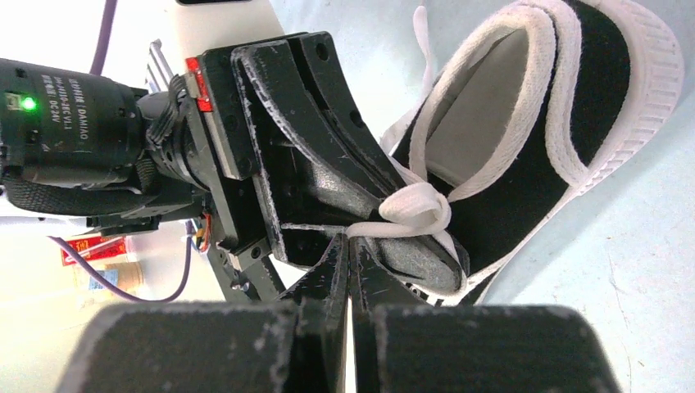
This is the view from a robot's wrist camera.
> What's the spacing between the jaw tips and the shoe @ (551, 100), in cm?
~8.9 centimeters
